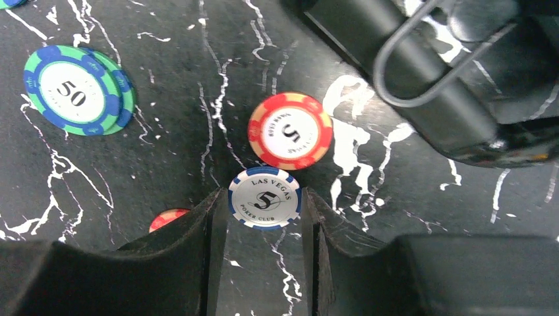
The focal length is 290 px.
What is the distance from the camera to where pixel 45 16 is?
4.57 inches

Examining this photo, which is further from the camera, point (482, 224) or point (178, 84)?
point (482, 224)

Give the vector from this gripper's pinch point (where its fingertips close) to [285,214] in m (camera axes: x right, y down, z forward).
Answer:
(0.011, 0.011, 0.004)

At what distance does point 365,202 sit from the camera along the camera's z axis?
0.529 ft

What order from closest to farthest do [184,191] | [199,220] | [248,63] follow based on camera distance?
[199,220] < [248,63] < [184,191]

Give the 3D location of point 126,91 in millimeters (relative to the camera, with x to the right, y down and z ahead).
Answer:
(-69, -31, 128)

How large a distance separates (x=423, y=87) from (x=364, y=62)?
0.079ft

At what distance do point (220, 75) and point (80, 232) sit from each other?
13.2 cm

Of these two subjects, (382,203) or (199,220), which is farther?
(382,203)

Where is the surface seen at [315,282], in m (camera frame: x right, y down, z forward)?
(0.010, 0.035, 0.081)

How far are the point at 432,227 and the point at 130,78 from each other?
18.2cm

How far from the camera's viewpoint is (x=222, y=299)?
0.660 ft

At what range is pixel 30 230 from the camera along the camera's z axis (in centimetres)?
17.0

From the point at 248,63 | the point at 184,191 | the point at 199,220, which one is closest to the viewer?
the point at 199,220

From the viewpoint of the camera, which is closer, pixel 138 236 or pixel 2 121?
pixel 2 121

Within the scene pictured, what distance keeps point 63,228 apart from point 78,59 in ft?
0.353

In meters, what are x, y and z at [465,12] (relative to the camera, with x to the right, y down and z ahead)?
(0.060, -0.048, 0.092)

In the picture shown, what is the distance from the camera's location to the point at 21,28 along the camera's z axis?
11.8 centimetres

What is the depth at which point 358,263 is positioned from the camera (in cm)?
4.5

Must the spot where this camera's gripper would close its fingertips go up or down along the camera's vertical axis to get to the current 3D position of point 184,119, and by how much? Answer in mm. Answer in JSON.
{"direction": "up", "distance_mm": 38}

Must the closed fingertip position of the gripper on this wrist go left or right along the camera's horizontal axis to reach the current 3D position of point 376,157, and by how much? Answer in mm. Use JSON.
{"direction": "right", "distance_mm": 58}

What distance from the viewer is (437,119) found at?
4.60 inches

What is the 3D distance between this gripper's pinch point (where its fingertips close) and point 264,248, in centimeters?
4.6

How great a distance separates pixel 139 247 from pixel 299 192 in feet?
0.290

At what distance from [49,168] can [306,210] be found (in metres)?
0.138

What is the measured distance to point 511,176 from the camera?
0.502 ft

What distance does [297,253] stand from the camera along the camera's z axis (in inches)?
7.08
